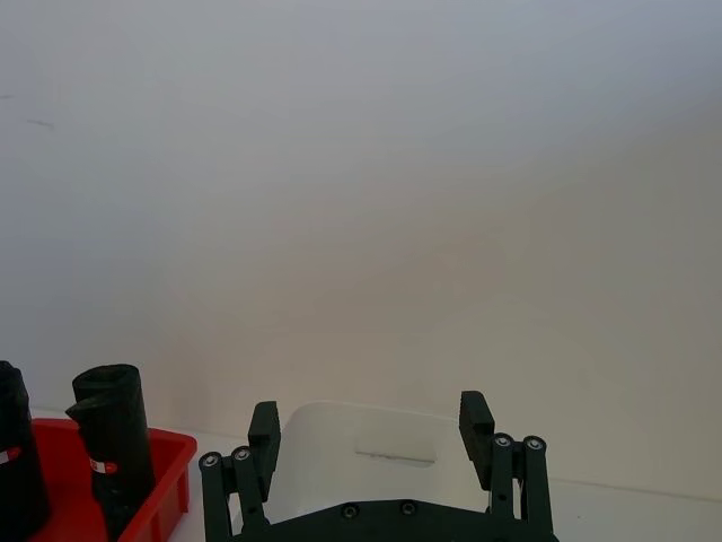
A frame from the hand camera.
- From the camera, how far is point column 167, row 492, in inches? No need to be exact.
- The camera is 14 in from point column 167, row 492.
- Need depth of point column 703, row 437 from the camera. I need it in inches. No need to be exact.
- 18 in.
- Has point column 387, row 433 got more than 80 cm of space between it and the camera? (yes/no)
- No
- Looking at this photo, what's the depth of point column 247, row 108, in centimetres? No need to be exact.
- Somewhere near 42 cm.
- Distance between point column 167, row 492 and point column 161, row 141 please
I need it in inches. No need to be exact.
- Looks like 13 in.
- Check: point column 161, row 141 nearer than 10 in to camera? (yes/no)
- No
